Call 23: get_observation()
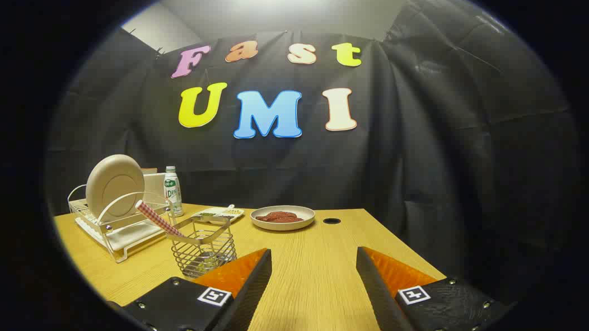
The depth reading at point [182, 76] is 95 cm.
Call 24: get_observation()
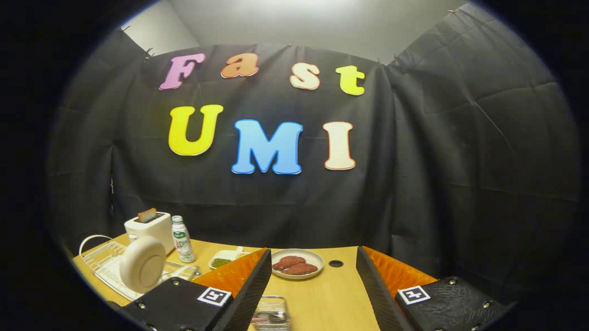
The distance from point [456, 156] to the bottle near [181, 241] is 111 cm.
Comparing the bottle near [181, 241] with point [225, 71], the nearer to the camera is the bottle near [181, 241].
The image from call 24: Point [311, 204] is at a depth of 91 cm.
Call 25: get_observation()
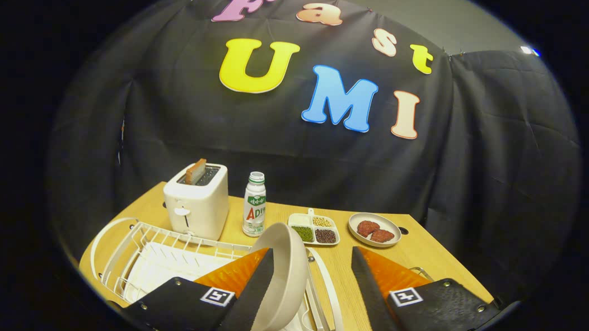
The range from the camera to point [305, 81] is 72 cm.
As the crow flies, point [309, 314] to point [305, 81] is 88 cm.
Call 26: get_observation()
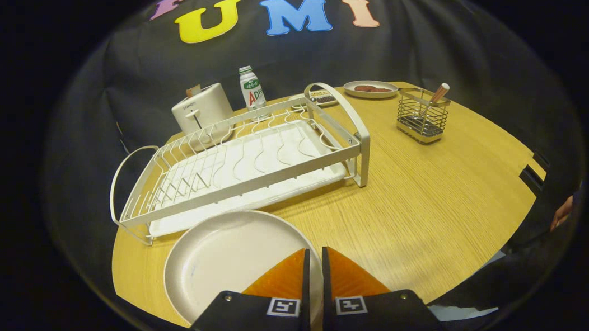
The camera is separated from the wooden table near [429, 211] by 18 cm.
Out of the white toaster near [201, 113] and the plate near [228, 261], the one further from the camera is the white toaster.
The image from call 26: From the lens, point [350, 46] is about 72 cm away.
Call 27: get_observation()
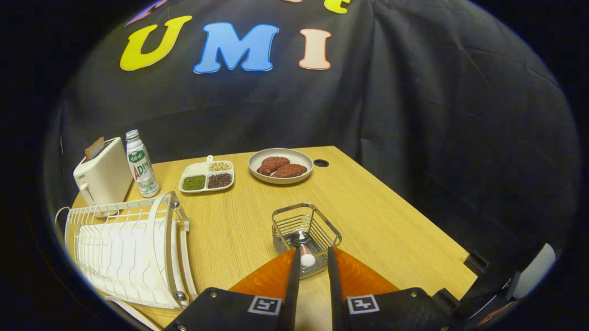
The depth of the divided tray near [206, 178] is 48 cm.
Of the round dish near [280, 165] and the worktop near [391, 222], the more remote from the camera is the round dish.
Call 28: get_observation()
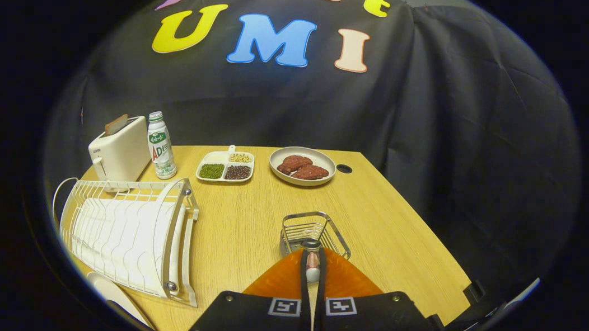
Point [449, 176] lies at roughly 63 cm from the camera.
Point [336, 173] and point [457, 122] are 64 cm apart.
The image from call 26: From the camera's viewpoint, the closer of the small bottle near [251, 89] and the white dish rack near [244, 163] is the white dish rack.
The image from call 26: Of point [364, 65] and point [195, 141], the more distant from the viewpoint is point [364, 65].
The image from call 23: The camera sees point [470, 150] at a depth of 42 cm.
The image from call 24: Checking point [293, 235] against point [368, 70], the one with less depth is point [293, 235].
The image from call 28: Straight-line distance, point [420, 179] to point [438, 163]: 14 cm.
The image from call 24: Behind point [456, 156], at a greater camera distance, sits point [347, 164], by 38 cm.
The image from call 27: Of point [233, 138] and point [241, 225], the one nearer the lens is point [241, 225].
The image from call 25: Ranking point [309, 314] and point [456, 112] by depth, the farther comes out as point [456, 112].
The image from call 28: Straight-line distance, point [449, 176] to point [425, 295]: 69 cm.
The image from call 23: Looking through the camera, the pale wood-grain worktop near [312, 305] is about 15 cm away.
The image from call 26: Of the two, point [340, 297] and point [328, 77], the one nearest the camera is point [340, 297].
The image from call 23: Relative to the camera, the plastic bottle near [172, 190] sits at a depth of 53 cm.
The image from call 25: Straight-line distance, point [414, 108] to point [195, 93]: 108 cm.
